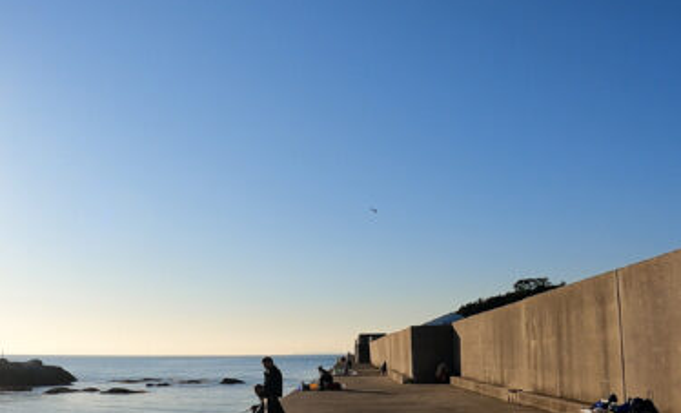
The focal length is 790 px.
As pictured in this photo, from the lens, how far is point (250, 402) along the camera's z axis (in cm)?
4828

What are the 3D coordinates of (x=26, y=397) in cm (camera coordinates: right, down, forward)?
(-2388, 1456, 6017)

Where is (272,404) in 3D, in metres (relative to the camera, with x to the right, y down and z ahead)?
(-1.00, 2.91, 11.59)

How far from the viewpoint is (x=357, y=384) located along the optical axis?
32.4m

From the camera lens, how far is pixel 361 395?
24.4m

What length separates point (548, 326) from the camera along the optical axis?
17704mm

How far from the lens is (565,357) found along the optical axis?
16296 millimetres

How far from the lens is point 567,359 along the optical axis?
16.2m

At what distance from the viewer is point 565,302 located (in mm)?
16426

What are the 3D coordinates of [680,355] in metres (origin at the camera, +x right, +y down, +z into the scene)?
(4.65, 2.05, 10.85)

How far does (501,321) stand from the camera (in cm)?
2339

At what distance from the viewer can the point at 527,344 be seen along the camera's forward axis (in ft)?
65.3
